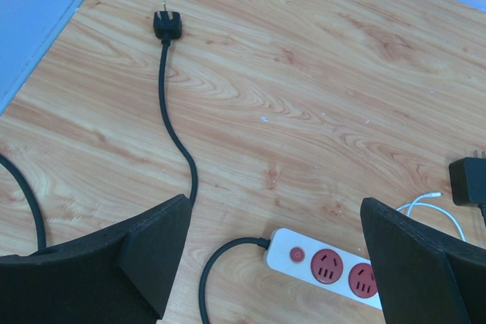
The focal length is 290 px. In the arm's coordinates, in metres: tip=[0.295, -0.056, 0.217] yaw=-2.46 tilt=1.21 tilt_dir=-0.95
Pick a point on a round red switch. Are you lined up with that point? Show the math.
Round red switch: pixel (297, 253)
Going straight down, the gripper lands at: (249, 236)
Offset right in the image ≈ 0.052 m
Offset up in the image ≈ -0.017 m
Image right, in the arm's axes = (cos(yaw), sin(yaw)) = (cos(-2.46), sin(-2.46)) = (-0.777, -0.630)
Image up, in the arm's axes = (-sin(yaw), cos(yaw)) = (0.630, -0.777)
Move = offset right × image right + offset up × image up = 0.052 × (-0.777, -0.630) + (-0.017) × (0.630, -0.777) = (-0.051, -0.020) m
Goal = tip + move = (0.295, -0.056) + (-0.051, -0.020) = (0.244, -0.076) m
Distance to move = √((-0.051)² + (-0.020)²) = 0.055 m
Lined up (within 0.02 m)? 0.055 ≥ 0.02, so no
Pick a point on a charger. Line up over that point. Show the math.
Charger: pixel (478, 175)
Going straight down, the gripper lands at: (249, 236)
Offset right in the image ≈ 0.294 m
Offset up in the image ≈ 0.086 m
Image right, in the arm's axes = (cos(yaw), sin(yaw)) = (cos(-2.46), sin(-2.46)) = (-0.777, -0.630)
Image up, in the arm's axes = (-sin(yaw), cos(yaw)) = (0.630, -0.777)
Move = offset right × image right + offset up × image up = 0.294 × (-0.777, -0.630) + 0.086 × (0.630, -0.777) = (-0.174, -0.252) m
Goal = tip + move = (0.295, -0.056) + (-0.174, -0.252) = (0.121, -0.308) m
Distance to move = √((-0.174)² + (-0.252)²) = 0.306 m
Lined up before the move (within 0.02 m)? 0.306 ≥ 0.02, so no
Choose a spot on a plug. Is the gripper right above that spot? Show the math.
Plug: pixel (166, 18)
Going straight down, the gripper lands at: (249, 236)
Offset right in the image ≈ -0.127 m
Offset up in the image ≈ 0.270 m
Image right, in the arm's axes = (cos(yaw), sin(yaw)) = (cos(-2.46), sin(-2.46)) = (-0.777, -0.630)
Image up, in the arm's axes = (-sin(yaw), cos(yaw)) = (0.630, -0.777)
Move = offset right × image right + offset up × image up = -0.127 × (-0.777, -0.630) + 0.270 × (0.630, -0.777) = (0.269, -0.130) m
Goal = tip + move = (0.295, -0.056) + (0.269, -0.130) = (0.564, -0.186) m
Distance to move = √(0.269² + (-0.130)²) = 0.299 m
Lined up (within 0.02 m)? 0.299 ≥ 0.02, so no
